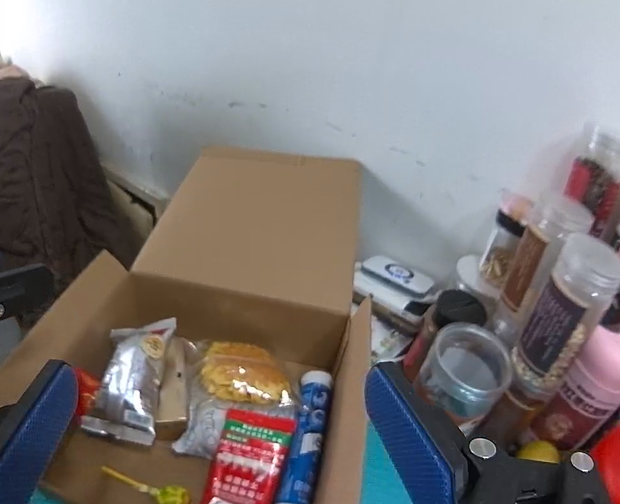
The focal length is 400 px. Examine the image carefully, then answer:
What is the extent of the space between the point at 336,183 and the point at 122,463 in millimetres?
403

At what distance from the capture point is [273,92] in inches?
22.84

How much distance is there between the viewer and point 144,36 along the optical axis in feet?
2.337

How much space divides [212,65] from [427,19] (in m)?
0.398

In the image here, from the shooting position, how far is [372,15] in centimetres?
43.0

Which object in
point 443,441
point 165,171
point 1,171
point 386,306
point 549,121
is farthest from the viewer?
point 165,171

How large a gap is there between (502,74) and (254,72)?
0.384 metres

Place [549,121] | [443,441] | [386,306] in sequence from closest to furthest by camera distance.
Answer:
[443,441] < [549,121] < [386,306]

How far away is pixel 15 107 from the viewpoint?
60.2cm

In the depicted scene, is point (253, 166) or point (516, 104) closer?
point (516, 104)

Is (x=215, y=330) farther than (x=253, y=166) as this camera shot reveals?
No

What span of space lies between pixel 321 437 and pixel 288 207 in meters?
0.260

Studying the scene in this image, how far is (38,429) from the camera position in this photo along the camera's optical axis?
7.2 cm

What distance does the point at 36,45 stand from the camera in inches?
44.38

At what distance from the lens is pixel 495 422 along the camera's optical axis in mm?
329

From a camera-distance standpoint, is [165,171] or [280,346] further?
[165,171]

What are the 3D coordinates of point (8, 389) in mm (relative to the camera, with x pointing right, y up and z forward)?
(-218, -106, 218)

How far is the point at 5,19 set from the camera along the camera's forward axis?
4.341ft

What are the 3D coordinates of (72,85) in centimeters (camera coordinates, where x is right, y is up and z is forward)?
(-74.0, 55.2, 102.5)

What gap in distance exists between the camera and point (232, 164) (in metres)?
0.523

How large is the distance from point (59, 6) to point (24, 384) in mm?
1253

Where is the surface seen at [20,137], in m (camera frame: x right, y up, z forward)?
(-0.571, 0.239, 0.618)

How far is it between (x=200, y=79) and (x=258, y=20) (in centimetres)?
19.0
